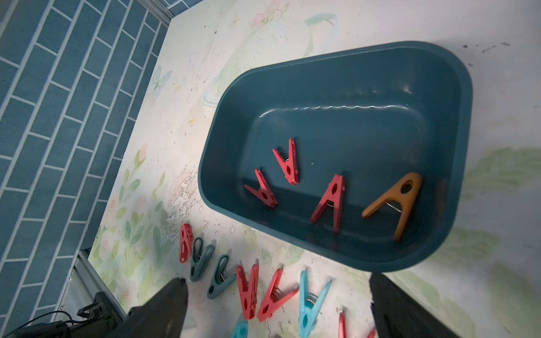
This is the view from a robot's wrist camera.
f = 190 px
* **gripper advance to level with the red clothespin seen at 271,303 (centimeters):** 6.6
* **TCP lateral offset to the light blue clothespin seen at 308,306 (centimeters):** right by 3.5
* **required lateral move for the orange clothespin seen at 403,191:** right
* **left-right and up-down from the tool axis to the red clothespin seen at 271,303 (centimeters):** left by 0.3 / down by 12.5
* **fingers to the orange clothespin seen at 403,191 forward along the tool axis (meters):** 0.087
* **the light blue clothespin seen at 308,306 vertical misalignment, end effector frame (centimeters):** down by 11.0
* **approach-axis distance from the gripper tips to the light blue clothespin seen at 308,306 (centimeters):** 5.5
